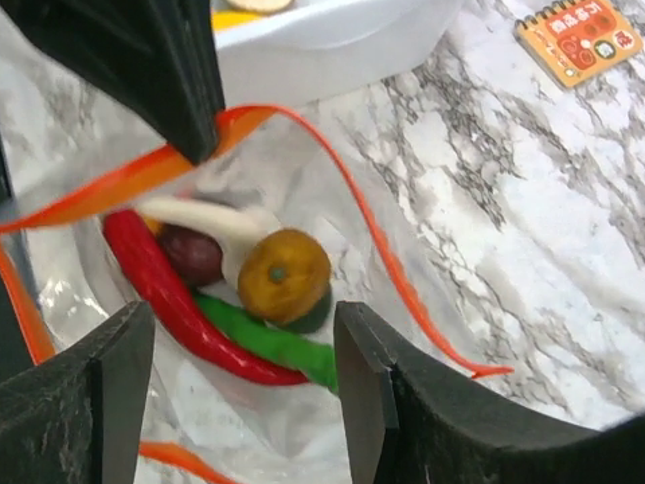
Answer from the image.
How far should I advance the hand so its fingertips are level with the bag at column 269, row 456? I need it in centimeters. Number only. 6.7
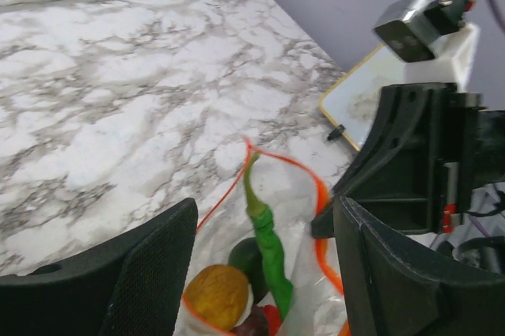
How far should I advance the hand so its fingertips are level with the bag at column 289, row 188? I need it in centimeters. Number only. 23.8
